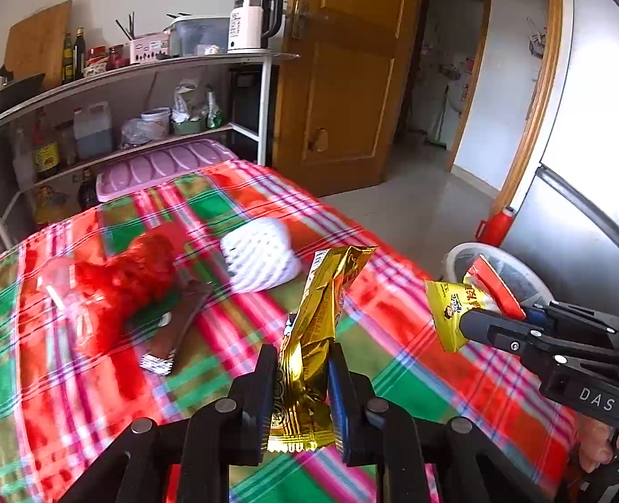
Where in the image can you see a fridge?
(596, 121)

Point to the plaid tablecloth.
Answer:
[57,392]

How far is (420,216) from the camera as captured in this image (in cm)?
152.0

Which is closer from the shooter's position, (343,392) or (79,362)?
(343,392)

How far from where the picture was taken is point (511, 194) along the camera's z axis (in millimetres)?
1035

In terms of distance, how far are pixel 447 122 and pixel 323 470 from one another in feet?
13.314

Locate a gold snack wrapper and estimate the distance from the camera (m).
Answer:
[319,316], 0.115 m

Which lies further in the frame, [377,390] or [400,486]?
[377,390]

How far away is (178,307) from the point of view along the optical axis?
19.8cm

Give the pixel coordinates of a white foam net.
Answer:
(260, 257)

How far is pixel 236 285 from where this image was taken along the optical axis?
211 millimetres

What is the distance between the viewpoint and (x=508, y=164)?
1.885 m

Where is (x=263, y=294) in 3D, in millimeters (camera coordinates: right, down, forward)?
(-38, 36, 228)

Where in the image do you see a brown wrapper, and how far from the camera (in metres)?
(175,333), 0.178 metres

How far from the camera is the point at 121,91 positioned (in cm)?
83.3

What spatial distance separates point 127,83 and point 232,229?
1.117 meters

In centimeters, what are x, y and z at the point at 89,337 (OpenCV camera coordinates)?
(-15.4, 5.6, 14.3)

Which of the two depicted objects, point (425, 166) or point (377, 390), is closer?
point (377, 390)

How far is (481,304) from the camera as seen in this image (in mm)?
143

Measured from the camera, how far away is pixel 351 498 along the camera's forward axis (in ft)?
0.368

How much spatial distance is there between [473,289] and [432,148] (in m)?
3.426

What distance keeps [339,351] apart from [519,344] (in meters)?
0.101
